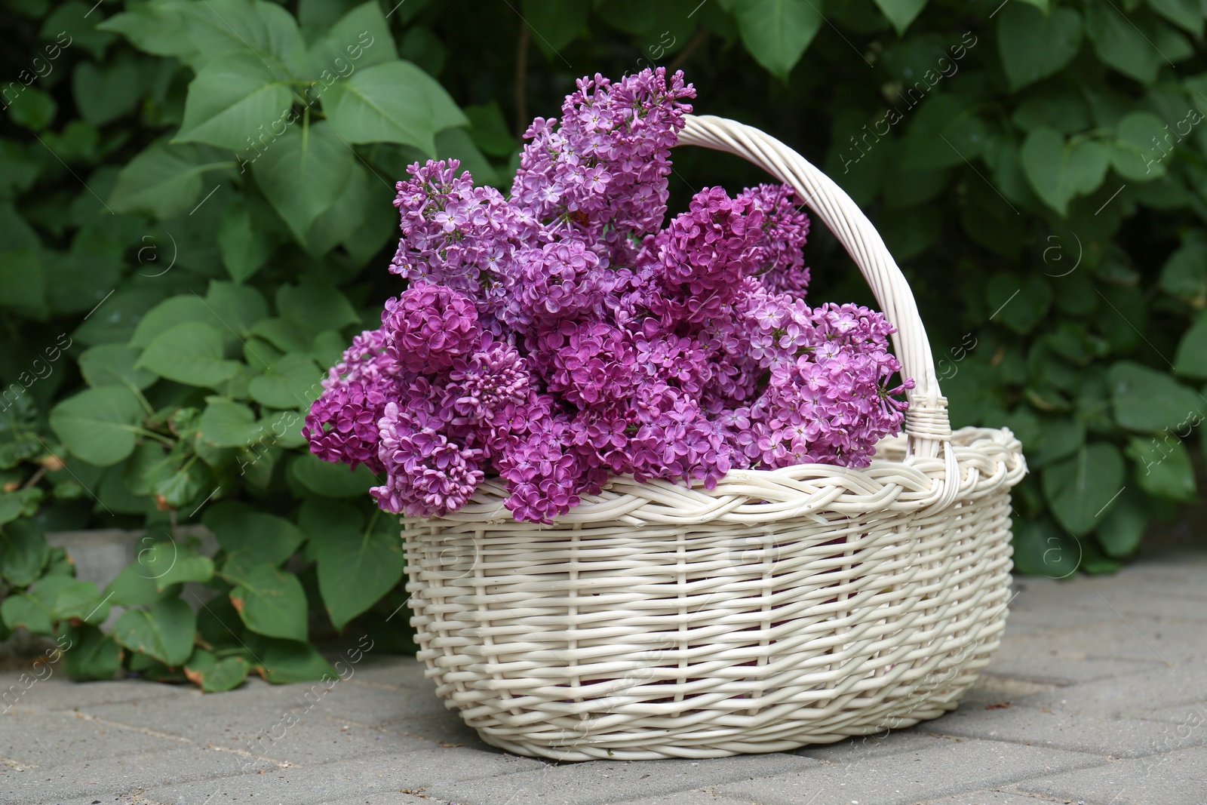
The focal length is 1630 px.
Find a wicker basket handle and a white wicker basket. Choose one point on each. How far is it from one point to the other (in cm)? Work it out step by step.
Wicker basket handle: at (863, 256), depth ≈ 110.9 cm
White wicker basket: at (732, 576), depth ≈ 101.6 cm
Difference across the image ≈ 22.9 cm
Depth difference = 110.9 - 101.6 = 9.3 cm
Straight-line distance = √(difference across the image² + depth difference²) = √(22.9² + 9.3²) = 24.7 cm
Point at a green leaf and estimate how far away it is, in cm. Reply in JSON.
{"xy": [391, 106], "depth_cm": 132.1}
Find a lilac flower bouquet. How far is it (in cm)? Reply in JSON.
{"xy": [597, 328], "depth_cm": 104.0}
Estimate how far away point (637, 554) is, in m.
1.01
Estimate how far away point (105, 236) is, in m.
1.76
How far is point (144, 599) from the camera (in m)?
1.36
